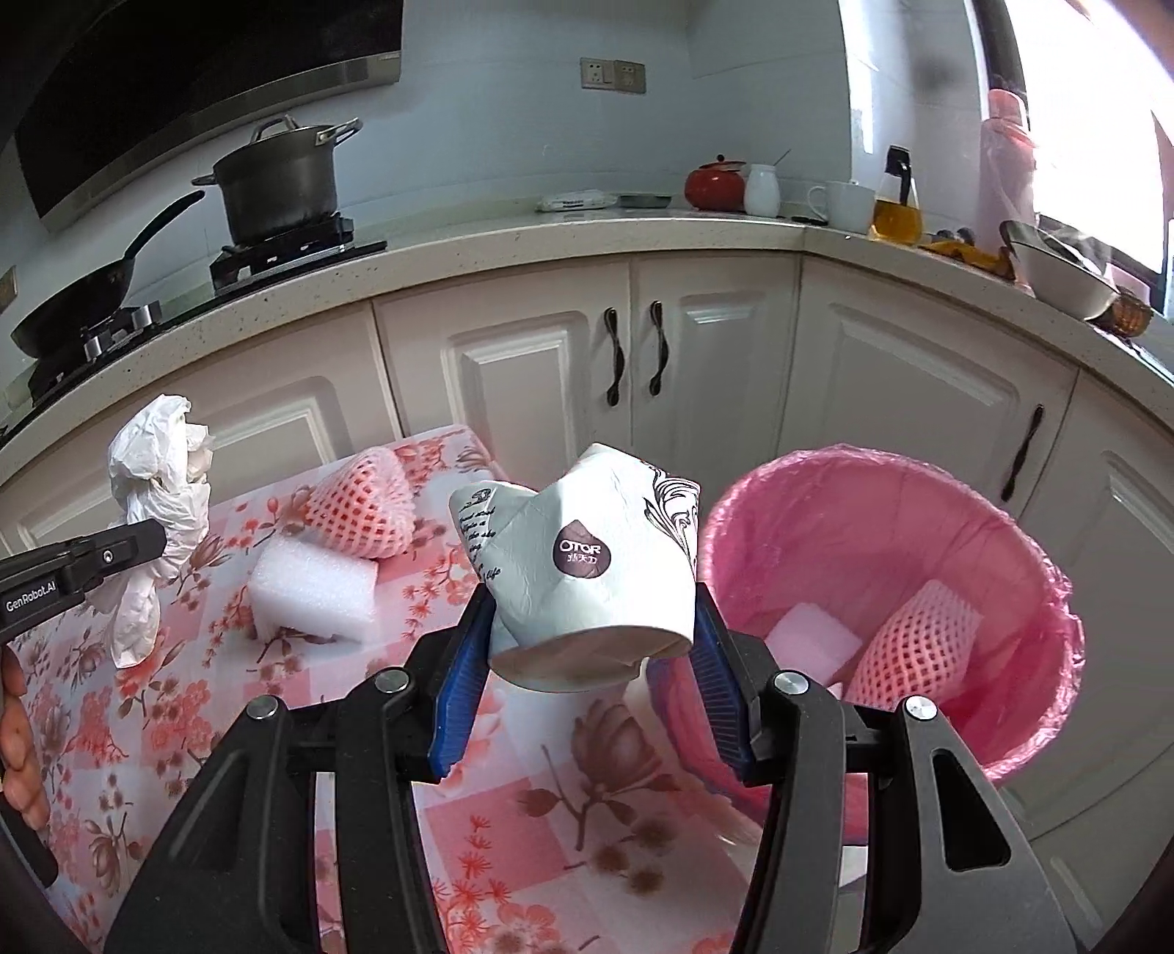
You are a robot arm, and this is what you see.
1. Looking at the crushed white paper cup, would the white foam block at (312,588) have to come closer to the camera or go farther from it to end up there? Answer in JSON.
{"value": "closer"}
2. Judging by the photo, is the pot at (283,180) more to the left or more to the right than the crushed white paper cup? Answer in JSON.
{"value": "left"}
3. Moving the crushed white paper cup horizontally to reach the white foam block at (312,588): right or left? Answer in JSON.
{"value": "left"}
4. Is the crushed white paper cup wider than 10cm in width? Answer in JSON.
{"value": false}
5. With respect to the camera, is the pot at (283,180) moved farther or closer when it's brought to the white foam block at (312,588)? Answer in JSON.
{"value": "closer"}
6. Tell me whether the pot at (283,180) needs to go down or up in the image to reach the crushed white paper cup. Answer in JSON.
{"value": "down"}
